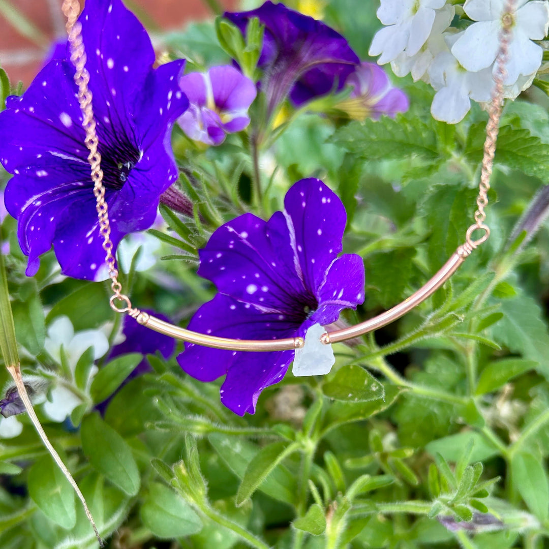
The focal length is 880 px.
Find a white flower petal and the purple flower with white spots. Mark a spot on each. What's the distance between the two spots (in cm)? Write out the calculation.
White flower petal: pixel (478, 46), depth ~ 16.5 cm
Purple flower with white spots: pixel (273, 289), depth ~ 18.5 cm
Difference in the image plane ~ 6.0 cm
Depth difference = 18.5 - 16.5 = 2.0 cm
Total distance = sqrt(difference in the image plane**2 + depth difference**2) = sqrt(6.0**2 + 2.0**2) = 6.3 cm
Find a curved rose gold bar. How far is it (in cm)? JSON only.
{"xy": [327, 338], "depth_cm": 16.5}
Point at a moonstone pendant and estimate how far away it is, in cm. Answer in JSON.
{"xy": [313, 355], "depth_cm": 16.3}
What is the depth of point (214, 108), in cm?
19.9
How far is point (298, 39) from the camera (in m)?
0.205
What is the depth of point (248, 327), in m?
0.186
